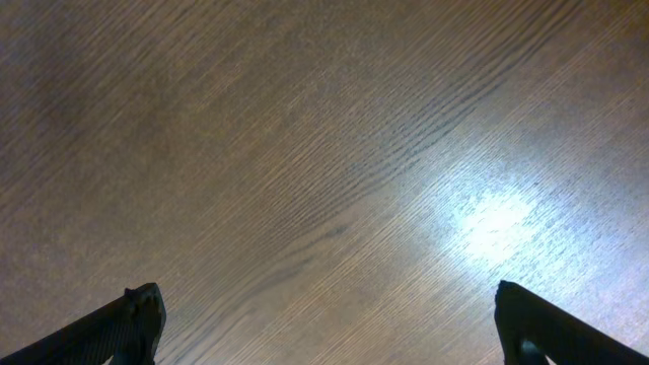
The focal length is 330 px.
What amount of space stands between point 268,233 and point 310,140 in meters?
0.077

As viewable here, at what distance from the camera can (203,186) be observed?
0.235m

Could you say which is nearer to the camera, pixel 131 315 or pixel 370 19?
pixel 131 315

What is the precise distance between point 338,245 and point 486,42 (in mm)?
187

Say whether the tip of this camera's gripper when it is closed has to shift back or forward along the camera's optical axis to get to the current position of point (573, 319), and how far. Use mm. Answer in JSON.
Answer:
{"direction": "back", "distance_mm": 25}

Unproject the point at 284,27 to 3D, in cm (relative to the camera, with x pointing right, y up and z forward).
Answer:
(-2.5, 10.4, 22.1)

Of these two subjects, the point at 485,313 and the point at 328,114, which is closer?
the point at 328,114

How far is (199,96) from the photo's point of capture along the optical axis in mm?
223

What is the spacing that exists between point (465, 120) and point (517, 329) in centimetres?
19.4

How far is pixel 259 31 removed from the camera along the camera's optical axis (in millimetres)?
220

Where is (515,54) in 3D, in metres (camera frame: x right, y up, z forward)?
(0.145, 0.095, 0.244)

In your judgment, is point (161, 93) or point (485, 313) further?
point (485, 313)

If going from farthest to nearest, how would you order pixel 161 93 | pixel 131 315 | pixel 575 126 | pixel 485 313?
pixel 485 313
pixel 575 126
pixel 161 93
pixel 131 315

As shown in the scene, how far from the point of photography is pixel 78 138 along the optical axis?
0.718 feet

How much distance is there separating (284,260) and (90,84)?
0.179 metres

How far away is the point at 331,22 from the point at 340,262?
0.575ft

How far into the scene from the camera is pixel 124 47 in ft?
0.695

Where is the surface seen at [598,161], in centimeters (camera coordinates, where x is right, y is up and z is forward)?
(23.0, 1.6, 27.0)

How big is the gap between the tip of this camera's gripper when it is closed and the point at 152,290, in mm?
47

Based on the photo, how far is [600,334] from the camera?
65 mm

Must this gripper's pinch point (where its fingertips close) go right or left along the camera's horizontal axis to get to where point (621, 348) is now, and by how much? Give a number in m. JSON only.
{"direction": "right", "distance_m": 0.056}

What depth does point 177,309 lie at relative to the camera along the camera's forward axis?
25.0cm

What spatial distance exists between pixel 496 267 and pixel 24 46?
37.7 cm

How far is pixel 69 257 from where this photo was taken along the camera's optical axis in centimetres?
23.3

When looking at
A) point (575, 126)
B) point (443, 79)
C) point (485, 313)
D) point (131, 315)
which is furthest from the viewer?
point (485, 313)

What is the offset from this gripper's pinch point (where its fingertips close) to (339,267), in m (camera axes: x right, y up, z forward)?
(0.014, -0.033, 0.164)

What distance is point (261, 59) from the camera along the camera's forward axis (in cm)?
22.3
